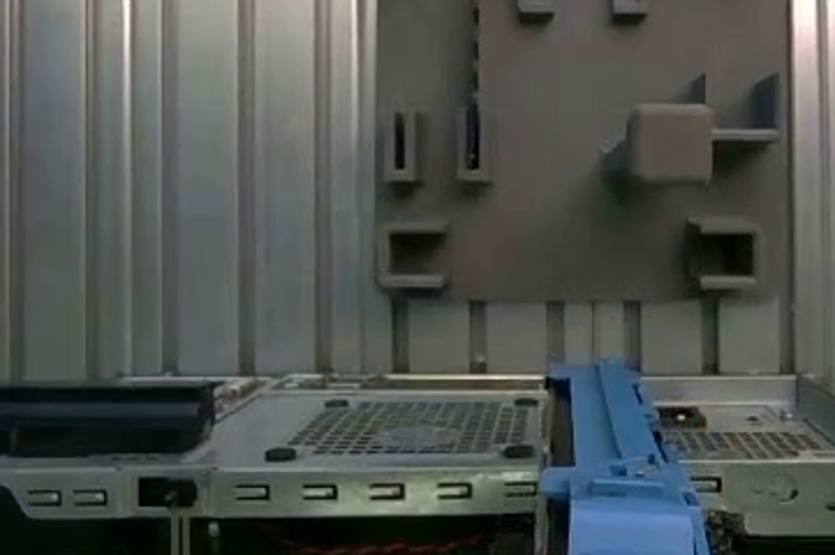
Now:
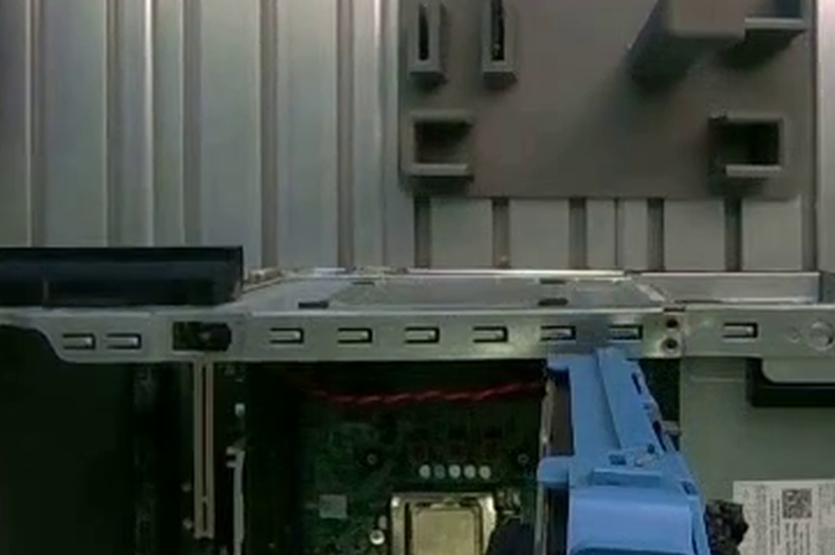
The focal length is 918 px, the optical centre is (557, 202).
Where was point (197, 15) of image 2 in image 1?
[175, 117]
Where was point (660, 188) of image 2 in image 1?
[636, 292]
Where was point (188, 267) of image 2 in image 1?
[157, 410]
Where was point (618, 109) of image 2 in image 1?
[595, 213]
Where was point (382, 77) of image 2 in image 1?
[359, 177]
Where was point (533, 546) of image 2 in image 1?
on the gripper
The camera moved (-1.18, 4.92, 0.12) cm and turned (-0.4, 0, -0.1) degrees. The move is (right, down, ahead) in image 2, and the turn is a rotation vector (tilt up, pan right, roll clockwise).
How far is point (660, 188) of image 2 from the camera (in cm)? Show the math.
Same point in image 1: (636, 292)
Lens distortion: small
With the camera's turn undone = (636, 292) rotated by (0.4, 0, 0.1) degrees = (636, 286)
Disparity in y = 286 - 188 = 98 px
Pixels from centre = 286 - 202 = 84 px
Depth = (focal length · move down - pixels from centre · move ahead) / disparity = (918 · 4.92 - 84 · 0.12) / 98 = (4516.56 - 10.08) / 98 = 4506.48 / 98 = 46.0 cm
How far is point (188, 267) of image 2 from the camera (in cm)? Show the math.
Same point in image 1: (157, 410)
Lens distortion: small
With the camera's turn undone = (157, 410) rotated by (0.4, 0, 0.1) degrees = (157, 403)
Disparity in y = 403 - 267 = 136 px
Pixels from centre = 403 - 202 = 201 px
Depth = (focal length · move down - pixels from centre · move ahead) / disparity = (918 · 4.92 - 201 · 0.12) / 136 = (4516.56 - 24.12) / 136 = 4492.44 / 136 = 33.0 cm
